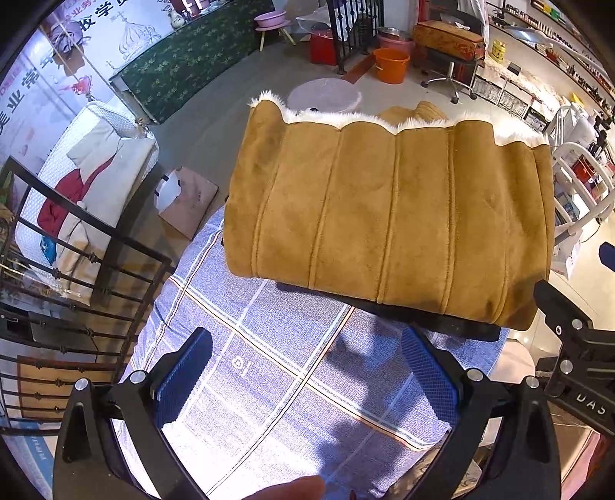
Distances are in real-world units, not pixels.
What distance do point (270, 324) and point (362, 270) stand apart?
11.74 inches

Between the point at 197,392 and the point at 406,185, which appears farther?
the point at 197,392

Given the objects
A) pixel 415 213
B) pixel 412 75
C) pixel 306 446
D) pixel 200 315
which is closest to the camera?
pixel 415 213

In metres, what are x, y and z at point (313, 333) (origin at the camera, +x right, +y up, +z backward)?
(0.015, -0.165, -0.485)

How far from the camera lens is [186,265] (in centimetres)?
58.7

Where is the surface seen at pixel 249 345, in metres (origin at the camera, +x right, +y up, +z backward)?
(-0.129, -0.202, -0.495)

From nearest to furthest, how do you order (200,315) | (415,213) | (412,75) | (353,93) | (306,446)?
(415,213) < (306,446) < (200,315) < (353,93) < (412,75)

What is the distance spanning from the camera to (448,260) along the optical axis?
0.242 m

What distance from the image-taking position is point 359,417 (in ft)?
1.304

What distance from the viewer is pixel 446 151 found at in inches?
9.61

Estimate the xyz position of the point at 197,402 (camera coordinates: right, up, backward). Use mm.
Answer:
(-278, -374, -468)

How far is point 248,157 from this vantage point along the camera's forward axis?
29.8 centimetres

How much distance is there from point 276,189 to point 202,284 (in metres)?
0.379

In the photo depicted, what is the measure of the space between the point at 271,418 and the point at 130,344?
1062mm

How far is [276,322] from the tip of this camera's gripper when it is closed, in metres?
0.394

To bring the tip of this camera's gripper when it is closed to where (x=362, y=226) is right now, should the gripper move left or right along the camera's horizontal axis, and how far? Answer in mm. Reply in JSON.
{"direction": "right", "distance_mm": 69}

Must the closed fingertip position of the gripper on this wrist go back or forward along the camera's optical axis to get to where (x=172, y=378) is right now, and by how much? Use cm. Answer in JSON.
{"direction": "back", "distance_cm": 6.0}

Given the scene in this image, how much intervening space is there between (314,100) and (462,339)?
110.1cm

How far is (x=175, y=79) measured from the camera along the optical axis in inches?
62.20

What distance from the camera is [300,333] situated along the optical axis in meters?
0.490

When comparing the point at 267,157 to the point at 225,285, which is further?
the point at 225,285

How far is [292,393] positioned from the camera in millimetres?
444

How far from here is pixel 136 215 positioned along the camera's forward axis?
1.406 meters

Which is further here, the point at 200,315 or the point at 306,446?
the point at 200,315

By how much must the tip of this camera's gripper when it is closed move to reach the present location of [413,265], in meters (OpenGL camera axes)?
(0.126, 0.024, -0.127)

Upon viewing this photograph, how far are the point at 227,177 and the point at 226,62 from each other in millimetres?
1891

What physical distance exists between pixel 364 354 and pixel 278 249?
300mm
